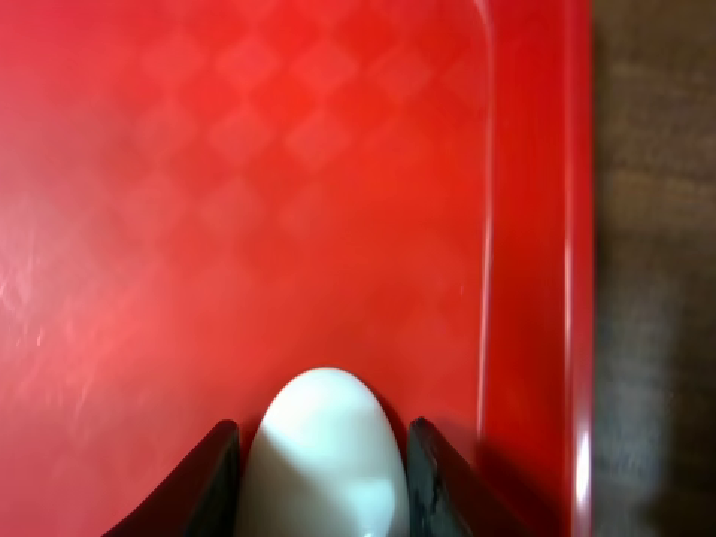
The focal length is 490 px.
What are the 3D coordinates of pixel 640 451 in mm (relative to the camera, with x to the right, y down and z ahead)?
(59, 39, 106)

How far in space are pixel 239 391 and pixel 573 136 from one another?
8.6 cm

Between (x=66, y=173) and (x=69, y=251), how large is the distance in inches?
0.72

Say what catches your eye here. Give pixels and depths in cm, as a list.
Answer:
- spoon [325,446]: 9.0 cm

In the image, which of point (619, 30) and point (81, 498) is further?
point (619, 30)

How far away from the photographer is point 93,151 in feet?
0.350

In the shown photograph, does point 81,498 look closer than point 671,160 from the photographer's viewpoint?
Yes

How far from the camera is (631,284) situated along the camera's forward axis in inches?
4.41

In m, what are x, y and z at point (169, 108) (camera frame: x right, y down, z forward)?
(-0.044, -0.037, 0.109)

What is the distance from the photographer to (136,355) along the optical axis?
0.100 metres

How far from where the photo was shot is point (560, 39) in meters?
0.104

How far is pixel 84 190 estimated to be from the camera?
105 mm

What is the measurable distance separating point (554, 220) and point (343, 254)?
4.3cm

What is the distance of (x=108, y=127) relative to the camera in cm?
10.8

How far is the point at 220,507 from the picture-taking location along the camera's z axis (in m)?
0.075

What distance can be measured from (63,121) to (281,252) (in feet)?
0.198

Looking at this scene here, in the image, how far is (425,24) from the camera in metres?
0.117
